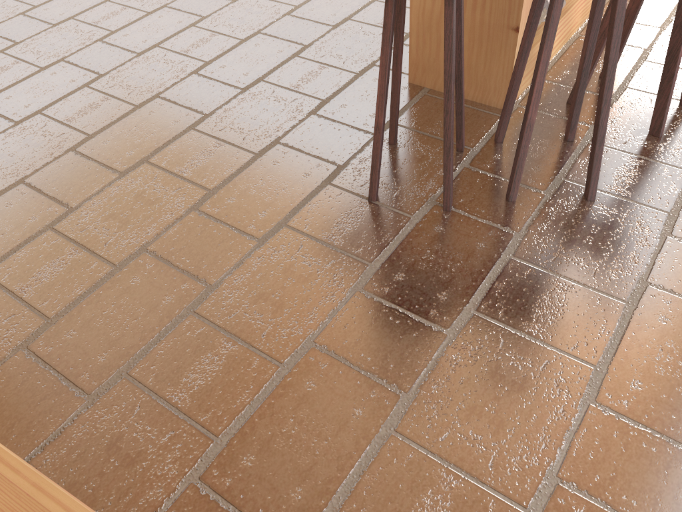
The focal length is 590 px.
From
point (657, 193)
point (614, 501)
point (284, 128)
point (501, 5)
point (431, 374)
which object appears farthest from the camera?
point (284, 128)

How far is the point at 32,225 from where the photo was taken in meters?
2.44

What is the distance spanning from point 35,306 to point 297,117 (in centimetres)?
144

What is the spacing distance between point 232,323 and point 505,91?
1668mm

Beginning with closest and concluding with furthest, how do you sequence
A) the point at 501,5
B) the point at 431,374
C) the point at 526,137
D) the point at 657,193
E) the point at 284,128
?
the point at 431,374 → the point at 526,137 → the point at 657,193 → the point at 501,5 → the point at 284,128

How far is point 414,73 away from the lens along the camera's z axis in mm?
2974

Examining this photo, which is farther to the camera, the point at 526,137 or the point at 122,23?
the point at 122,23

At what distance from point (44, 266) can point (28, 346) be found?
38 centimetres

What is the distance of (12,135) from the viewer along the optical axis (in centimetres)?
293

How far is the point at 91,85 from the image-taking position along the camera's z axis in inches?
127

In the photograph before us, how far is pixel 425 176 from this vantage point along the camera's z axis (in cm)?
250

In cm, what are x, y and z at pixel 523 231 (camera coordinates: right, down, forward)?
(69, -9, 223)

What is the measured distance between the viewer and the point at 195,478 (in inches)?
64.6

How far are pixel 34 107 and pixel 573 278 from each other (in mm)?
2770

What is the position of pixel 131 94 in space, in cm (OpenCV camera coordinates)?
(-111, -86, 313)

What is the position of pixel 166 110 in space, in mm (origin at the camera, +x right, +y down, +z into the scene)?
(-883, -738, 2995)

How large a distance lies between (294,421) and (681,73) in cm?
259

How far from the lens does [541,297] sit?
201 centimetres

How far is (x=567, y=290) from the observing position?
6.62 feet

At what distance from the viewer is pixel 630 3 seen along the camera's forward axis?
2.62 metres

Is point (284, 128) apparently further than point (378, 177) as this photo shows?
Yes

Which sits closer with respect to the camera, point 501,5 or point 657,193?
point 657,193

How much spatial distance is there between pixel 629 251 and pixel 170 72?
8.19 feet
